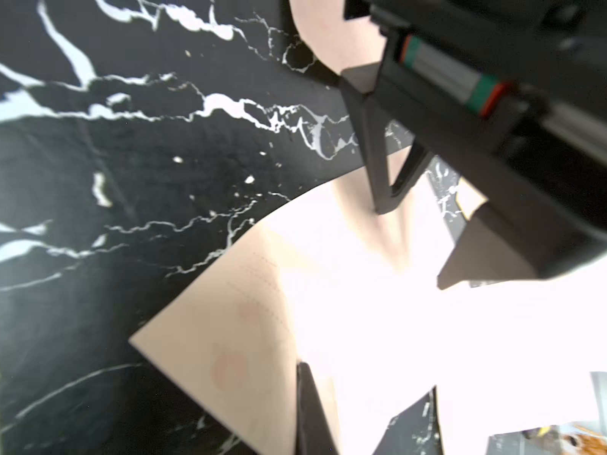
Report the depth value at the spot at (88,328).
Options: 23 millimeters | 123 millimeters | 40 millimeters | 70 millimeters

70 millimeters

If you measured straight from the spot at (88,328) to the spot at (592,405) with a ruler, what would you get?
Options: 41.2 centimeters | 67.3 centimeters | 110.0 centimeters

41.2 centimeters

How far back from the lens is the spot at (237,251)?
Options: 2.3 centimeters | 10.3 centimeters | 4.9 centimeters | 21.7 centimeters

10.3 centimeters

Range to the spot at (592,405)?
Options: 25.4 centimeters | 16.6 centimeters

25.4 centimeters

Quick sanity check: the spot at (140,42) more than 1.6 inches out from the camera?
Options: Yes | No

Yes

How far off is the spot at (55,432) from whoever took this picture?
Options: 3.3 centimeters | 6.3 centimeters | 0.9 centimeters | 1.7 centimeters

6.3 centimeters

